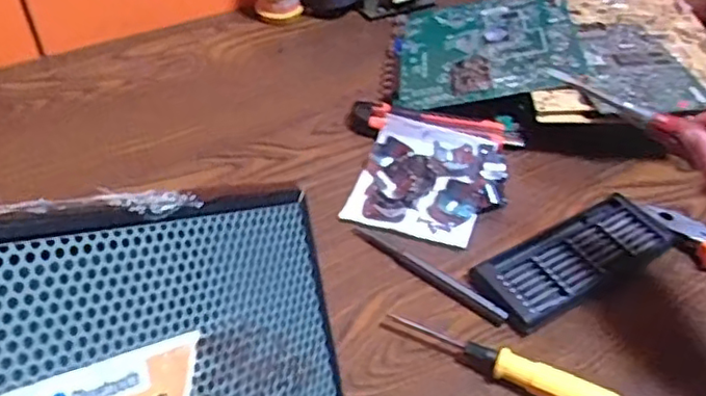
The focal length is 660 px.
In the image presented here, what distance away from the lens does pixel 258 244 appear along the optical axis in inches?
9.42

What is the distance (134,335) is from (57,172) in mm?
413

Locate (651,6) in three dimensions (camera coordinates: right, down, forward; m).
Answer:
(0.322, -0.206, 0.703)

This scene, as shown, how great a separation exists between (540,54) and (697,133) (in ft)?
0.840

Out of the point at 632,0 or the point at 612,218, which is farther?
the point at 632,0

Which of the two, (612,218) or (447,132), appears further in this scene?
(447,132)

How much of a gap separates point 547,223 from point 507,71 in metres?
0.162

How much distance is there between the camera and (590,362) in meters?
0.439

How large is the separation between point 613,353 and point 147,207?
355 mm

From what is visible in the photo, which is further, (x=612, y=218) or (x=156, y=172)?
(x=156, y=172)

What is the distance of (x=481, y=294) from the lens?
467 millimetres

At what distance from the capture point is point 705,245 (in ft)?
1.625

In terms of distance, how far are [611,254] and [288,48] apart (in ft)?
1.283

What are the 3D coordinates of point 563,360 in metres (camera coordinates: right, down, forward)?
(0.142, 0.110, 0.440)

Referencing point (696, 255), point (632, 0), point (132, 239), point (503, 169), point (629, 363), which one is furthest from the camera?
point (632, 0)

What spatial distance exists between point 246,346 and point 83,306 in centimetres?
6.0

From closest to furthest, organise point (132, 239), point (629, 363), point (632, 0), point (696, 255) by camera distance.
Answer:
point (132, 239), point (629, 363), point (696, 255), point (632, 0)

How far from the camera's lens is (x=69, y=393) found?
17.3cm

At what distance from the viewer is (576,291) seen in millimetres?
466

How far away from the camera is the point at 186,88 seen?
0.651 m

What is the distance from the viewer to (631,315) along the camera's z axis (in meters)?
0.460

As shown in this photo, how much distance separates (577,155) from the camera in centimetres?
58.1

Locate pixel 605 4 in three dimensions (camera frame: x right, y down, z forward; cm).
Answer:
(27.7, -21.2, 71.9)
